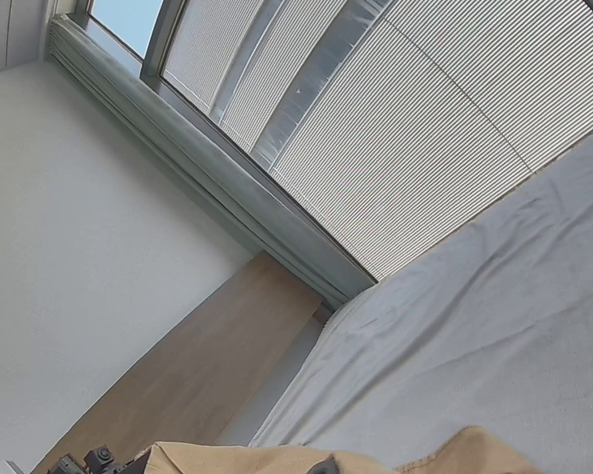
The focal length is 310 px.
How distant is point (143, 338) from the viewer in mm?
1094

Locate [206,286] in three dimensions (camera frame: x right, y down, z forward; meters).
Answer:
(-0.402, 0.207, 1.368)

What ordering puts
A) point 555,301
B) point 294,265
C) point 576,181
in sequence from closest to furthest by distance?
point 555,301, point 576,181, point 294,265

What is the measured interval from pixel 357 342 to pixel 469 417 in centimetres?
60.6

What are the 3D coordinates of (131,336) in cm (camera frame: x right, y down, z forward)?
(-62.8, 34.5, 107.6)

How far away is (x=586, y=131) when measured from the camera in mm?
754

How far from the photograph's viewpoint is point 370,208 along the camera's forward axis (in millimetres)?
1321

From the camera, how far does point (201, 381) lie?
1.04 meters

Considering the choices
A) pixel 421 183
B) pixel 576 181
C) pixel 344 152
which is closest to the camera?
pixel 576 181

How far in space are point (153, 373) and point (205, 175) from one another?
0.90 m

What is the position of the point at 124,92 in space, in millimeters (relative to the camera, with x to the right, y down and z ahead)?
(-889, -761, 1507)

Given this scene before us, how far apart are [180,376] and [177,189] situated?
0.98 metres

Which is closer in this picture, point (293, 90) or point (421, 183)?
point (421, 183)

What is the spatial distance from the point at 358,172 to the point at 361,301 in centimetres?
53.8

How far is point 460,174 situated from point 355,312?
26.22 inches

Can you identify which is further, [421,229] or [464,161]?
[421,229]

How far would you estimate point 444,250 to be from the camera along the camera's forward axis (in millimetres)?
938

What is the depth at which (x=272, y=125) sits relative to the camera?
1430 mm

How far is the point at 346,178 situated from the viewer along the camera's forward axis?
1.33m

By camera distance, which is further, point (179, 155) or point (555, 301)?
point (179, 155)

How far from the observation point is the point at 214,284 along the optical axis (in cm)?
139.3

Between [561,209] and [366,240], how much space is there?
2.981 ft

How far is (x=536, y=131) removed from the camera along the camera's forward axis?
2.805 feet
